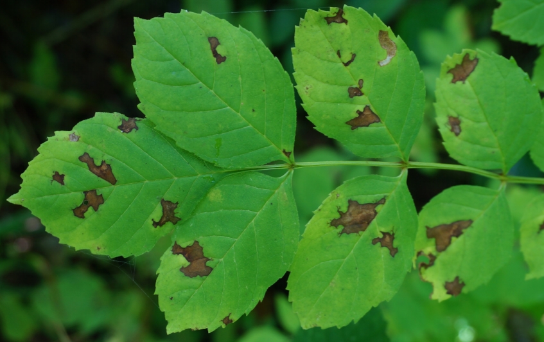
### What length does the light green leaflet seen at 117,196 have, in cm? Tell me briefly.
About 7.3 cm, I think.

### will need to grip the light green leaflet seen at 117,196, how wide is it
Answer in cm. Tell me briefly.
About 4.8 cm across.

